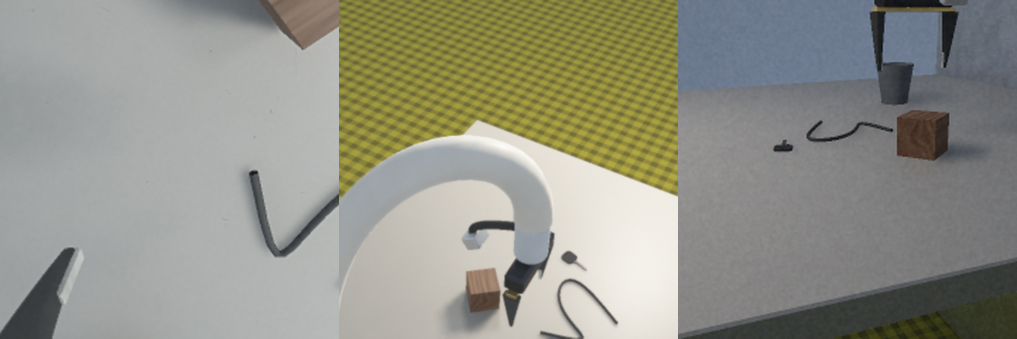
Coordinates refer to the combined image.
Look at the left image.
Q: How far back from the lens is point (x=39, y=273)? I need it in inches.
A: About 11.1 inches
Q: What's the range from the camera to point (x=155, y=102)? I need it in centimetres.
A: About 19.7 centimetres
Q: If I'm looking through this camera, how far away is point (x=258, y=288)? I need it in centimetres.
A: About 26.4 centimetres
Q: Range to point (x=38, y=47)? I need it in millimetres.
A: About 187 millimetres
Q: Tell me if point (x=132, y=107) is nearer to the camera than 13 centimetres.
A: No
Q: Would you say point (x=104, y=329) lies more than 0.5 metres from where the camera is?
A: No
